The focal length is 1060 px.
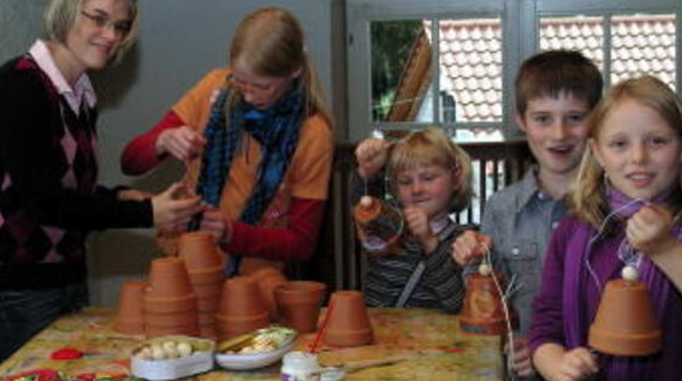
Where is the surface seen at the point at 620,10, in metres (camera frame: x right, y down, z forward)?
(1.15, -0.75, 4.37)

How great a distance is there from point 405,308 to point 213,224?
50 cm

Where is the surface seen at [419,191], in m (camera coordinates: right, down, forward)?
(0.19, 0.00, 2.54)

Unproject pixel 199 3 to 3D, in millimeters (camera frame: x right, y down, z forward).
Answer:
(-588, -777, 4387)

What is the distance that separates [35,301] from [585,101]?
4.36ft

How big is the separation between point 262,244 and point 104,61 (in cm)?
59

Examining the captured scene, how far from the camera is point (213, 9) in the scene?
4.38m

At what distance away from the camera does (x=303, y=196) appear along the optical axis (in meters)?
2.75

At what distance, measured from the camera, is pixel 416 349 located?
6.78 feet

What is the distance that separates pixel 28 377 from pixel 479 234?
94 centimetres

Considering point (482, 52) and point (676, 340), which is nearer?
point (676, 340)

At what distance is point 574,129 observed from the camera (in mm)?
2366

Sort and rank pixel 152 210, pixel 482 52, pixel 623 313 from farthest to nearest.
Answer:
pixel 482 52, pixel 152 210, pixel 623 313

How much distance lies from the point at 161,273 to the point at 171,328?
0.11m

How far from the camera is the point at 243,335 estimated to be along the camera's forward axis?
6.59 feet

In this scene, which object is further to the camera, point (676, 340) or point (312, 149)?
point (312, 149)

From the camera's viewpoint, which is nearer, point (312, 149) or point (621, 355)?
point (621, 355)

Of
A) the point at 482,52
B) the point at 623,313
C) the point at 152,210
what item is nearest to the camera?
the point at 623,313

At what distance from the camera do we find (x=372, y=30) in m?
4.47

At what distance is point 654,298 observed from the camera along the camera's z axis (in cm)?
186

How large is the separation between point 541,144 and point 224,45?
2267 millimetres

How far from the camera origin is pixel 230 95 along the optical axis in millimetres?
2767

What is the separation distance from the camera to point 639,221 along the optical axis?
170 centimetres
